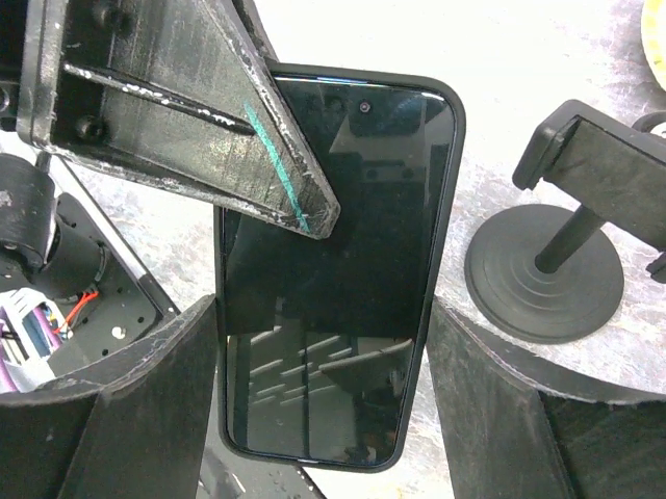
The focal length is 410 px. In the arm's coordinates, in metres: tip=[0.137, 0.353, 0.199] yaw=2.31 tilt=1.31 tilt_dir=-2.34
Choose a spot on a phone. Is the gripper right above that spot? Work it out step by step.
Phone: at (325, 319)
Where the gripper would land: (325, 307)
Offset right in the picture ≈ 0.001 m
Offset up in the picture ≈ -0.006 m
Picture right, in the arm's axes = (cos(yaw), sin(yaw)) = (cos(2.31), sin(2.31)) = (-0.674, 0.739)
Picture up, in the arm's axes = (-sin(yaw), cos(yaw)) = (-0.739, -0.674)
Move = offset right × picture right + offset up × picture up = 0.001 × (-0.674, 0.739) + (-0.006) × (-0.739, -0.674) = (0.004, 0.005) m
Target = tip + move = (0.137, 0.353) + (0.004, 0.005) = (0.141, 0.358) m
Length of the move = √(0.004² + 0.005²) = 0.006 m
Lined up (within 0.02 m)? 0.006 < 0.02, so yes
